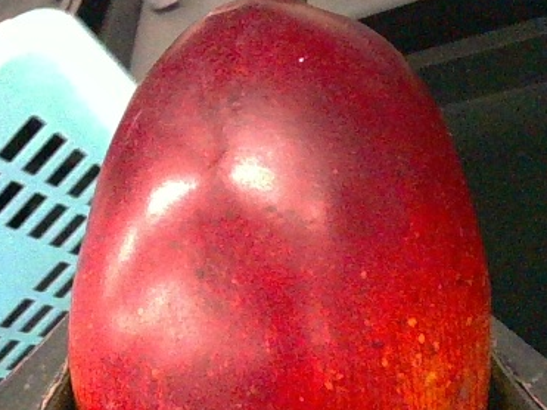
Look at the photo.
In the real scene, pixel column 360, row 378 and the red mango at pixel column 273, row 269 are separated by 0.015 meters, point to point.
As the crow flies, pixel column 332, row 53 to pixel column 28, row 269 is 0.276 meters.
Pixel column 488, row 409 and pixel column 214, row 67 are 0.059 meters apart.
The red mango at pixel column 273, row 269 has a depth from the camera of 0.065 meters.
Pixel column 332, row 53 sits 0.076 meters from the camera.
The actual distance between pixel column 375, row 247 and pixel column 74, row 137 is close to 0.235 meters.
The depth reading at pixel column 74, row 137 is 0.273 meters.
